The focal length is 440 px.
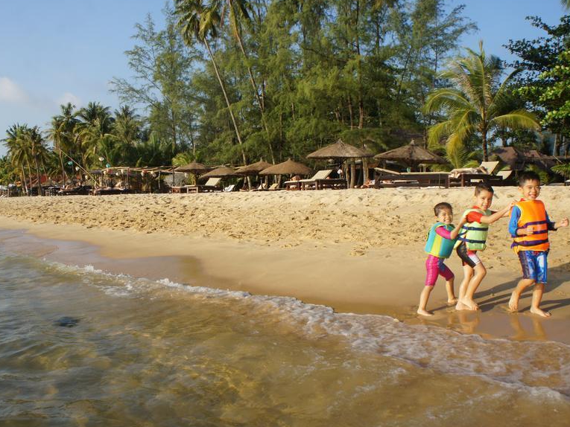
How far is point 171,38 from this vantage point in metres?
37.4

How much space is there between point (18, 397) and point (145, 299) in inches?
97.0

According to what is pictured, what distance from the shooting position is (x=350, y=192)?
541 inches

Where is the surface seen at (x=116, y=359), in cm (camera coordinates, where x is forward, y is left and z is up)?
(383, 148, -128)

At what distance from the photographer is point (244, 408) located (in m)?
3.03

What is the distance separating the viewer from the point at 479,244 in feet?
15.5

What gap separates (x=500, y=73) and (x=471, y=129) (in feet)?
13.9

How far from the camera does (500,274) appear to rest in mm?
5939

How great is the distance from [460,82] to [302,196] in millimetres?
10756

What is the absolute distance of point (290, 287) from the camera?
5965 millimetres

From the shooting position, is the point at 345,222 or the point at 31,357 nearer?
the point at 31,357

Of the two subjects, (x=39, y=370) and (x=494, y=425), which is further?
(x=39, y=370)

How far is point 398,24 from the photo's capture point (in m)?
25.1

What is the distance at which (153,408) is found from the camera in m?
3.04

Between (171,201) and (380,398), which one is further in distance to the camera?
(171,201)

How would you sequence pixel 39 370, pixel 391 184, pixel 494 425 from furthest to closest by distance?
pixel 391 184 → pixel 39 370 → pixel 494 425

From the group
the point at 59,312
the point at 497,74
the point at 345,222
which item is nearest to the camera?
the point at 59,312

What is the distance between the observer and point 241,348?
13.2 ft

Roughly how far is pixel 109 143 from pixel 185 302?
131 ft

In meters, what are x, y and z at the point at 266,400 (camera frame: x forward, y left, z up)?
(3.12, 0.13, -1.31)

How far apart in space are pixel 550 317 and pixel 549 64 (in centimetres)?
1918

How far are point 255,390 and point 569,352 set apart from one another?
8.25 ft

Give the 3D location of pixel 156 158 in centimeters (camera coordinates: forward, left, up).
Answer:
(3902, 1149, 497)
